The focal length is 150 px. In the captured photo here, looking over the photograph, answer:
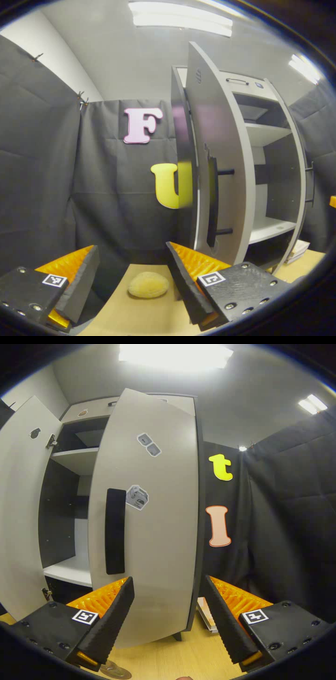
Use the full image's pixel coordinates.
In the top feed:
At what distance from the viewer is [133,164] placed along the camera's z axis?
0.995m

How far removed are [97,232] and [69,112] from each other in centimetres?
102.7

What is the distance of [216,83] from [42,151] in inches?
34.28

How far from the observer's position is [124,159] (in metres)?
0.997

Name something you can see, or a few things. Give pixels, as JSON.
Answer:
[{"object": "cabinet", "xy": [277, 154]}]

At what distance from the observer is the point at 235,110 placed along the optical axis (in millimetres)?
209

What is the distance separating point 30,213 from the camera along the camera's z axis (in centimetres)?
46.0

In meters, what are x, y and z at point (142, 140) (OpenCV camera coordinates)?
(-0.181, -0.228, 1.066)

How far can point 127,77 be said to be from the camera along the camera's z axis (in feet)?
7.133

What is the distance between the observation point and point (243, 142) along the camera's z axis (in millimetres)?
199

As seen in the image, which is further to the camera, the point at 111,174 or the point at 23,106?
the point at 111,174

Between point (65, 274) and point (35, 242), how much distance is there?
0.756 metres

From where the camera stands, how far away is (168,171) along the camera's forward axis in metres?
0.998

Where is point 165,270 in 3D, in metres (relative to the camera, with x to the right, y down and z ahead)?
(0.038, 0.757, 0.770)

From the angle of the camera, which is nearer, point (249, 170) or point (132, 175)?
point (249, 170)

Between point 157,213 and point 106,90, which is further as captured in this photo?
point 106,90

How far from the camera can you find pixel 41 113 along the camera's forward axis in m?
0.583

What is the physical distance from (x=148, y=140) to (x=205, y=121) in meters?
0.755
